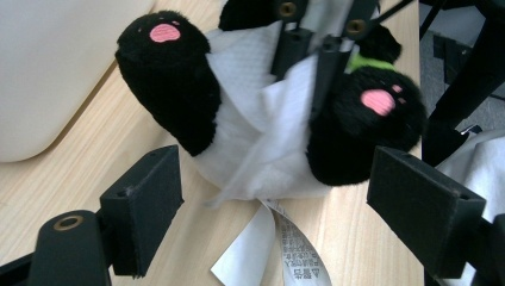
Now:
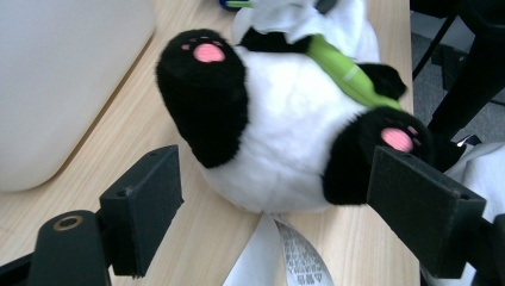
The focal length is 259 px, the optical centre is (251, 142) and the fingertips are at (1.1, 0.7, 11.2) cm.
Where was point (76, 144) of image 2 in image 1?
[72, 116]
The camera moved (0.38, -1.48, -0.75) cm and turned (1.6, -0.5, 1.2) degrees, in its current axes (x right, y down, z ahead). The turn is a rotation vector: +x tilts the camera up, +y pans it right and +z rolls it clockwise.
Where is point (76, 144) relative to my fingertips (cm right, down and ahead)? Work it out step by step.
Same point in image 1: (72, 116)
Lens distortion: small
Corrected for the turn = (72, 116) rotated by (-1.6, 0.5, -1.2) degrees = (75, 127)
Parallax in y = 127 - 144 = -17 px
Pixels from centre = 127 - 142 = -15 px
Depth = (focal length * move down - pixels from centre * move ahead) / parallax = (259 * (-1.48) - (-15) * (-0.75)) / (-17) = (-383.32 - 11.25) / (-17) = -394.57 / (-17) = 23.2 cm
Right of the camera = (x - centre x) * depth / focal length = (76 - 251) * 23.2 / 259 = -15.7 cm
Down from the camera = (y - centre y) * depth / focal length = (144 - 142) * 23.2 / 259 = 0.2 cm
From the fingertips = (right, down, depth) - fingertips = (-15.7, 0.2, 23.2) - (1.1, 0.7, 11.2) = (-16.8, -0.5, 12.0) cm
Between the fingers? no
